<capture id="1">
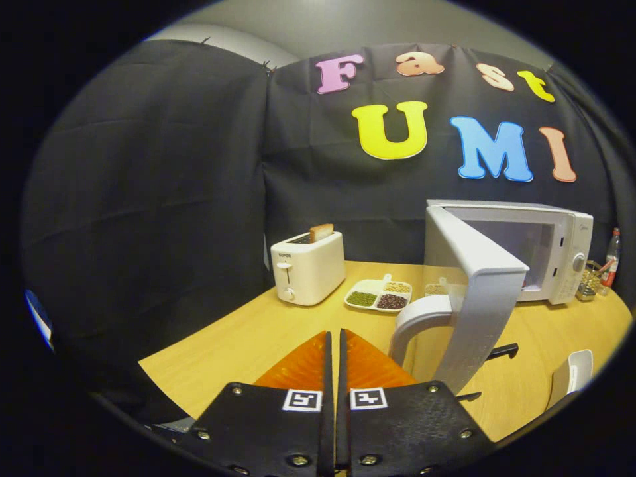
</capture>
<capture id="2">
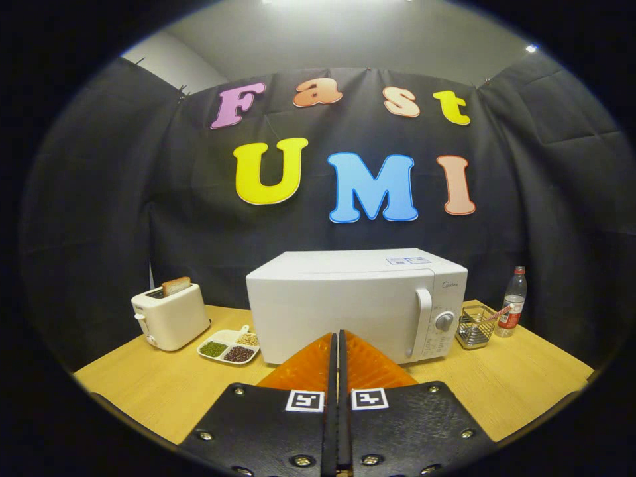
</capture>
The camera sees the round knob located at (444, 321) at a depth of 0.317 meters.
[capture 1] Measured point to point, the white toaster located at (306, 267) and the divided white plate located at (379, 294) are 0.191 meters apart.
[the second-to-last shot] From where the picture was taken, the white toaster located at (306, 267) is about 0.447 meters away.
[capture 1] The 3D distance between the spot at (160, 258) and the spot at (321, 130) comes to 0.837 meters.
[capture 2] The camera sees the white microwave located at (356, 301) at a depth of 0.336 meters.
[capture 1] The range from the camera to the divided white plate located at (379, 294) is 0.481 meters.
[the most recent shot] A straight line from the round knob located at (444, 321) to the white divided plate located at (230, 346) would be 0.485 meters long.
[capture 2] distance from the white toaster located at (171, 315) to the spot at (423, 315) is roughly 0.541 meters
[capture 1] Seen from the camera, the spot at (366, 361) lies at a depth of 0.094 meters.
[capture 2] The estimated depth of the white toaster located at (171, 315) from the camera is 0.397 meters.
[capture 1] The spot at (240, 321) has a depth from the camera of 0.432 meters.
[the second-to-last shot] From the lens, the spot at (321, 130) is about 0.823 meters away.
